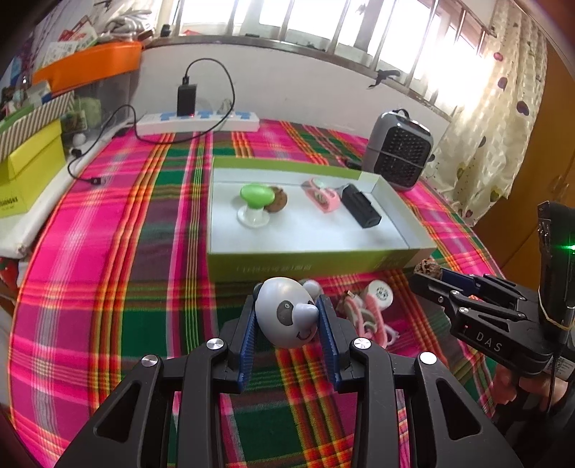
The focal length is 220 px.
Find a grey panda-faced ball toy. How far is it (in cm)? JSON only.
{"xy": [286, 313], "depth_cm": 10.3}
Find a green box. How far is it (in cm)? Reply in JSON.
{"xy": [306, 266], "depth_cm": 17.3}
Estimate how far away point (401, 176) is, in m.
0.337
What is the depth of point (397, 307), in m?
0.190
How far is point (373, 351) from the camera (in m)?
0.072
